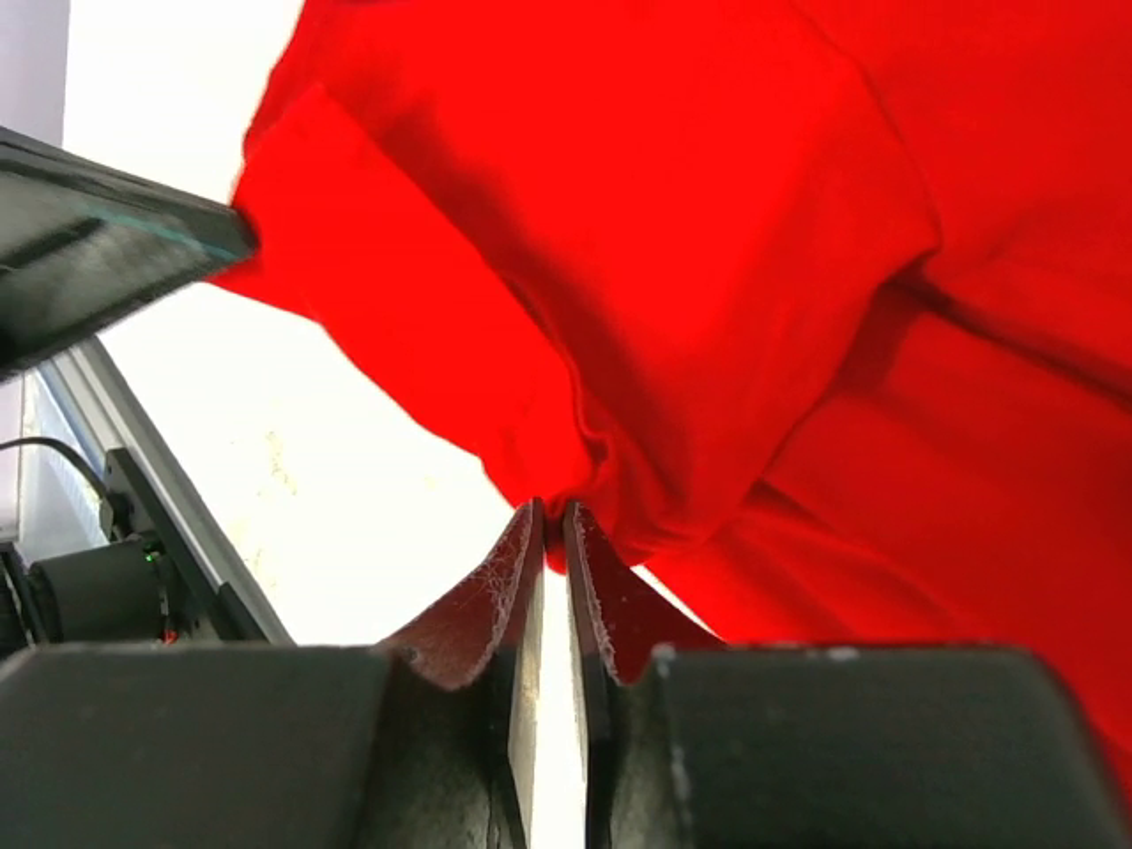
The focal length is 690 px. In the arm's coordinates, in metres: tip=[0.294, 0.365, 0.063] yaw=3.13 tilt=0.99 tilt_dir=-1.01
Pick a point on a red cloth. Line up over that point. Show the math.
Red cloth: at (761, 278)
Spot straight below the gripper: (554, 522)
Offset right in the image ≈ 0.030 m
Offset up in the image ≈ 0.053 m
Image right, in the arm's axes = (cos(yaw), sin(yaw)) = (cos(3.13), sin(3.13)) = (-1.000, 0.012)
Image up, in the arm's axes = (-sin(yaw), cos(yaw)) = (-0.012, -1.000)
Move = offset right * image right + offset up * image up = 0.030 * (-1.000, 0.012) + 0.053 * (-0.012, -1.000) = (-0.031, -0.053) m
Target = tip + move = (0.294, 0.365) + (-0.031, -0.053) = (0.263, 0.312) m
Distance to move = sqrt((-0.031)^2 + (-0.053)^2) = 0.061 m
Lined up before moving (within 0.02 m)? 0.061 >= 0.02, so no
